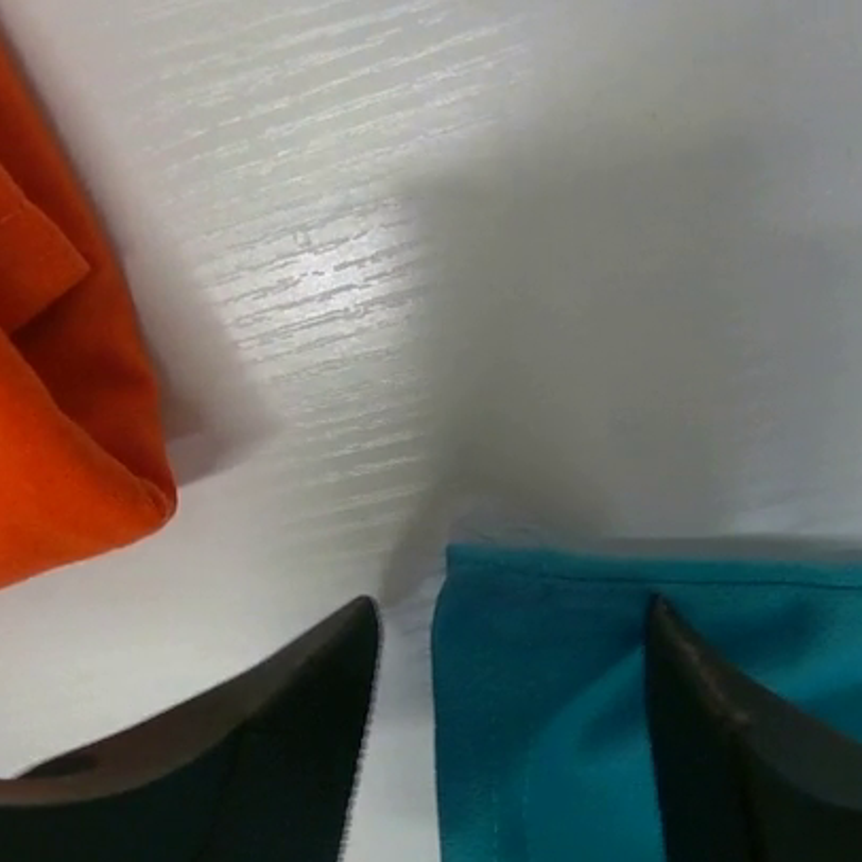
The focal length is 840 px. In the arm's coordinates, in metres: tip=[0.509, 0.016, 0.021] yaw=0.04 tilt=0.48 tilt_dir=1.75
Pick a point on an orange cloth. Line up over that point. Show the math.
Orange cloth: pixel (13, 457)
Spot straight below the gripper: (505, 610)
Offset right in the picture: about -0.065 m
Offset up in the picture: about 0.037 m
Picture right, in the arm's axes = (cos(yaw), sin(yaw)) = (cos(0.04), sin(0.04)) = (0.999, 0.040)
Picture up, in the arm's axes = (-sin(yaw), cos(yaw)) = (-0.040, 0.999)
Move = offset right * picture right + offset up * picture up = -0.065 * (0.999, 0.040) + 0.037 * (-0.040, 0.999) = (-0.066, 0.034) m
Target = tip + move = (0.509, 0.016) + (-0.066, 0.034) = (0.443, 0.050) m
Length of the move = sqrt((-0.066)^2 + 0.034^2) = 0.074 m
Already lined up (within 0.02 m)? 0.074 >= 0.02, so no
